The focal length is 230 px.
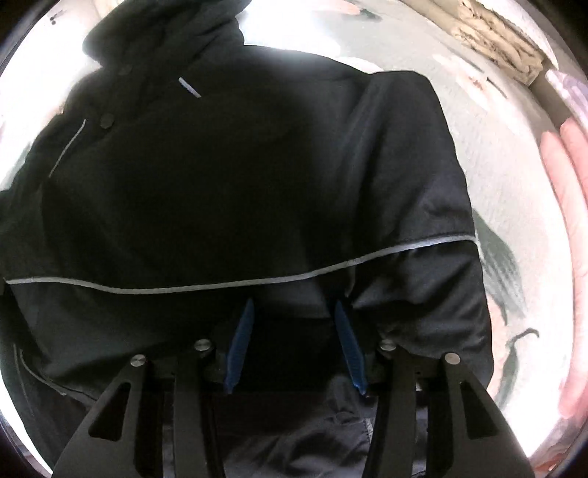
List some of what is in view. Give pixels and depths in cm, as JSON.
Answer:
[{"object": "jacket", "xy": [239, 177], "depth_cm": 12.6}]

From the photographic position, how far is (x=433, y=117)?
0.386 ft

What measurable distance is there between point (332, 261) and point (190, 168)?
10.3 cm

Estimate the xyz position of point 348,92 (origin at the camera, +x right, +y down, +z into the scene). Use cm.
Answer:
(3.9, -10.9, 13.0)

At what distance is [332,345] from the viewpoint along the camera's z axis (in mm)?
114

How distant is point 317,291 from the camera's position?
12.1 centimetres

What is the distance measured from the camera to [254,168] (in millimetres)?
127

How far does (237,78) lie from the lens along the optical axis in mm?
138

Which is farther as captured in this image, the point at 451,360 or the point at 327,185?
the point at 327,185

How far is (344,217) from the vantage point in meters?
0.125

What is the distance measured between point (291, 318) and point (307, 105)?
0.136 meters

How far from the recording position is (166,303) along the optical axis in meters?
0.114

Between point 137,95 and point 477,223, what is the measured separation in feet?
1.156

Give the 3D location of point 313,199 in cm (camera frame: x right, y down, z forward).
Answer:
(1.2, -2.6, 12.6)

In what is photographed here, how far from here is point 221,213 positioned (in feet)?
0.403

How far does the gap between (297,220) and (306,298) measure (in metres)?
0.043

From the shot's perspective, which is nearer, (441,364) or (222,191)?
(441,364)

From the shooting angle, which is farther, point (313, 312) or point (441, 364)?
point (313, 312)
